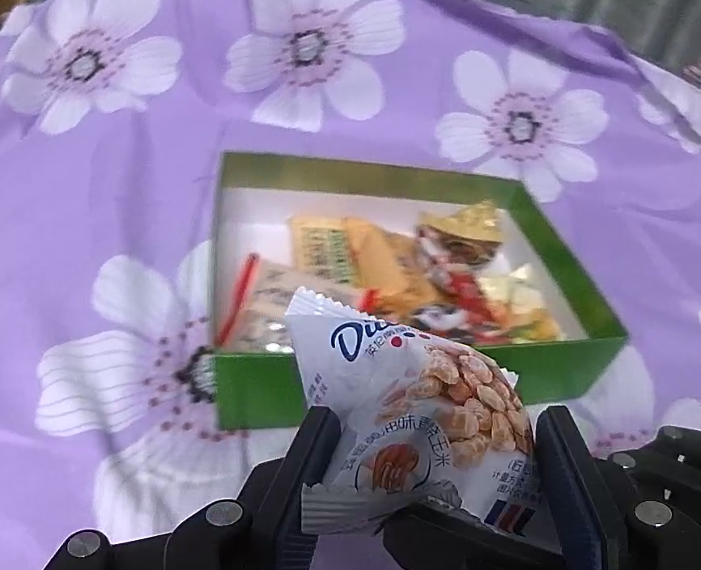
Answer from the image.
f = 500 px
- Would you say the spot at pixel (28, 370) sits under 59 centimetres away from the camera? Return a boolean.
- true
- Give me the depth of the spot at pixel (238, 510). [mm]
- Roughly 80 millimetres from the viewpoint.
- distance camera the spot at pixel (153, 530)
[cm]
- Its depth is about 22.0 centimetres.
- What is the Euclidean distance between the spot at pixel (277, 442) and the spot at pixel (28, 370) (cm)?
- Somewhere around 16.7 centimetres.
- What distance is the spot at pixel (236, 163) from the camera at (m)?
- Approximately 0.377 metres.
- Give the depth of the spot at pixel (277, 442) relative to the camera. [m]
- I'd say 0.280 metres.
